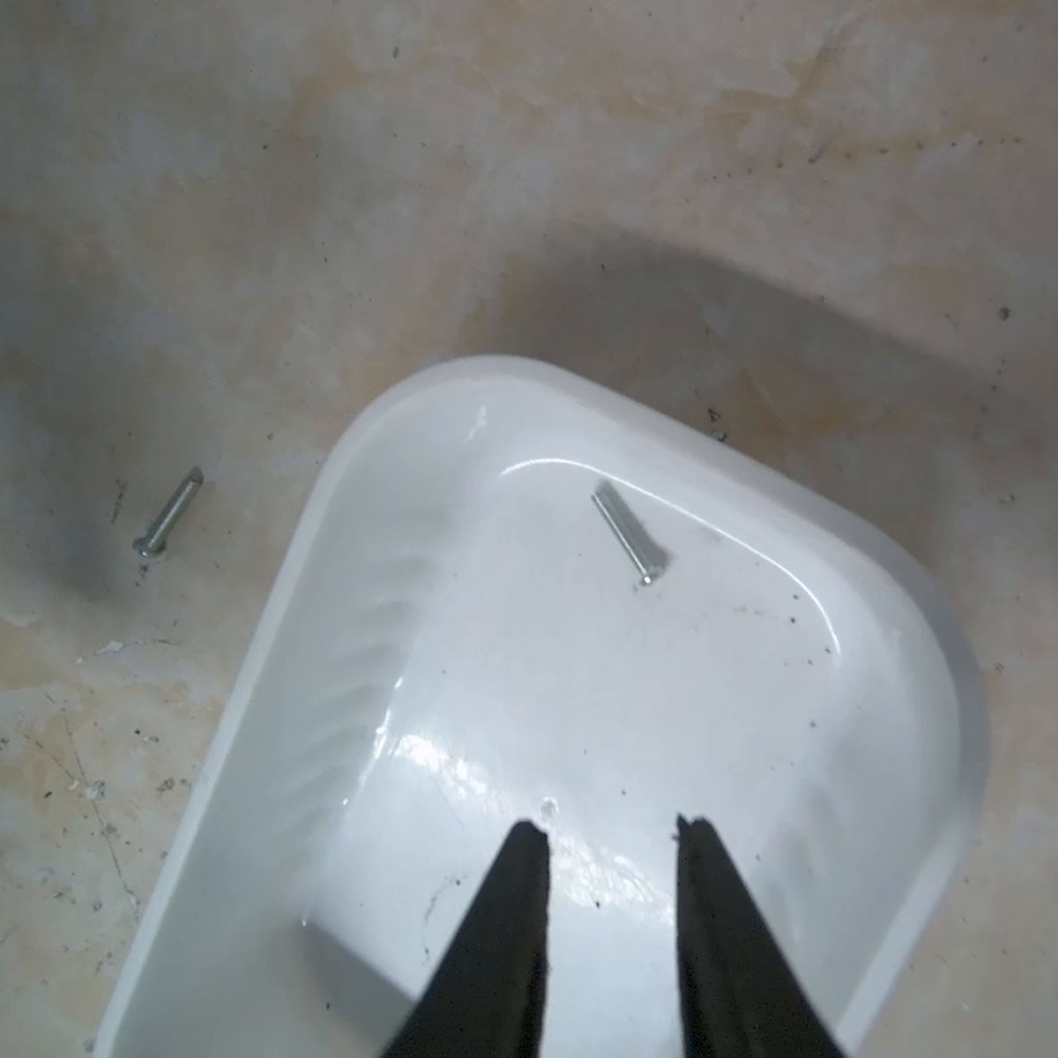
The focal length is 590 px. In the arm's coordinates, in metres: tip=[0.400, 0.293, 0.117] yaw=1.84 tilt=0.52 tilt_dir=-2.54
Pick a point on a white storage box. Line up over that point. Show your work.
White storage box: pixel (637, 714)
Where the gripper would land: (638, 696)
Offset right in the picture ≈ 0.000 m
Offset up in the picture ≈ -0.006 m
Picture right, in the arm's axes = (cos(yaw), sin(yaw)) = (cos(1.84), sin(1.84)) = (-0.266, 0.964)
Picture up, in the arm's axes = (-sin(yaw), cos(yaw)) = (-0.964, -0.266)
Move = offset right · picture right + offset up · picture up = 0.000 · (-0.266, 0.964) + (-0.006) · (-0.964, -0.266) = (0.006, 0.002) m
New position = tip + move = (0.400, 0.293) + (0.006, 0.002) = (0.406, 0.295) m
Distance to move = √(0.006² + 0.002²) = 0.006 m
Lined up to begin with (within 0.02 m)? 0.006 < 0.02, so yes
